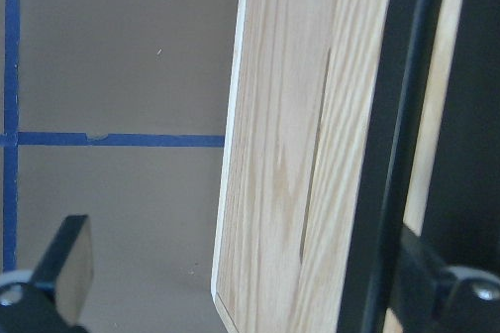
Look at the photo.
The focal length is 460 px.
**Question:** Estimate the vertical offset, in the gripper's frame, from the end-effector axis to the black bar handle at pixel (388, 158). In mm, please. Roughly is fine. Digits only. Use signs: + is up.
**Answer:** 36

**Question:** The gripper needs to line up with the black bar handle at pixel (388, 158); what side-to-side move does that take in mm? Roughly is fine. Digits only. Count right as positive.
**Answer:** 38

